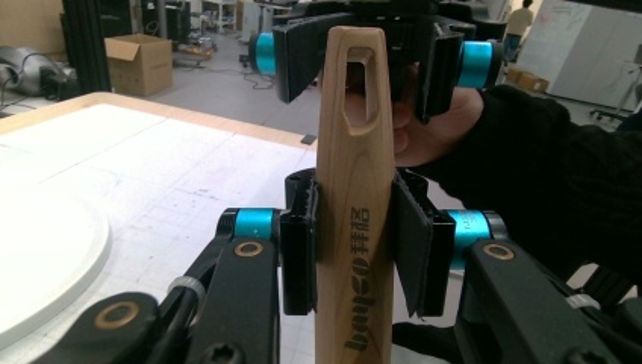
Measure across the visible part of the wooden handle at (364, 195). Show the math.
Physical span ≈ 1.8 cm
Opposite edges: (321, 195), (389, 196)
Span in pixels = √((389 - 321)² + (196 - 195)²) = 68 px
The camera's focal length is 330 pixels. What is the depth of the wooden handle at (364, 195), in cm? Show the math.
Distance = focal length · physical span / span in pixels = 330 · 1.8 / 68 = 8.7 cm
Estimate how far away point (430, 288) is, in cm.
7.3
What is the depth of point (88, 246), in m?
0.284
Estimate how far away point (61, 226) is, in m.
0.298
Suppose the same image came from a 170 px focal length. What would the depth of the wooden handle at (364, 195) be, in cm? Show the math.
Distance = focal length · physical span / span in pixels = 170 · 1.8 / 68 = 4.5 cm
